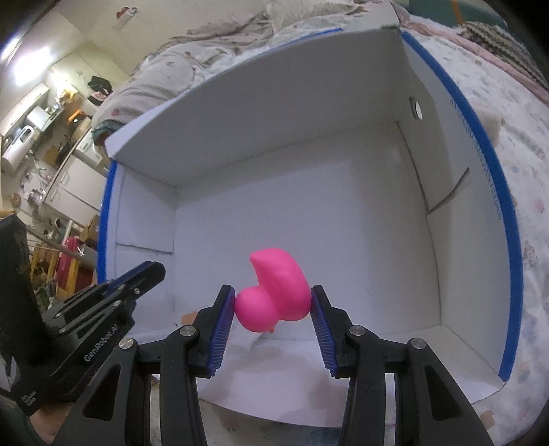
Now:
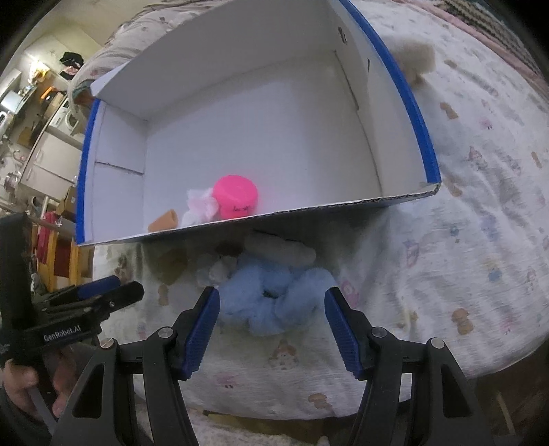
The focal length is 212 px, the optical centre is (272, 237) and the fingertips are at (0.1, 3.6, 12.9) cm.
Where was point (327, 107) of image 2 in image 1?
[393, 204]
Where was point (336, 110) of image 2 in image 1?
[403, 209]
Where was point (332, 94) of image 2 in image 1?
[398, 187]
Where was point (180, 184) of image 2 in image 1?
[215, 274]
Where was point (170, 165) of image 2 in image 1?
[204, 251]
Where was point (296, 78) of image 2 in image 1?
[355, 158]
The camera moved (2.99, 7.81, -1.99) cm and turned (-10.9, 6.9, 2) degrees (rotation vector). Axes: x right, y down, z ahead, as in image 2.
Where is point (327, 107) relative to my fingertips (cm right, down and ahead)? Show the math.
Match in image 1: (393, 204)
Lens distortion: too large to triangulate
Depth by eye ≈ 19.8 cm
Right of the camera ≈ 6.1 cm
Down from the camera ≈ -14.6 cm
From the fingertips = (right, down, depth) - fingertips = (6.1, -14.6, 19.8) - (0.1, 3.6, 12.9) = (6.0, -18.2, 6.9) cm
Is that point where the fingertips would close? no
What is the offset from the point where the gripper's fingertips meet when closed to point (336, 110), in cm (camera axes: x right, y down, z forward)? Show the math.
Match in image 1: (403, 209)
Lens distortion: too large to triangulate
Depth by eye ≈ 19.5 cm
Right of the camera ≈ 7.0 cm
Down from the camera ≈ -14.1 cm
From the fingertips = (right, down, depth) - fingertips = (7.0, -14.1, 19.5) - (0.1, 3.6, 12.9) = (6.9, -17.7, 6.6) cm
Is that point where the fingertips would close? no
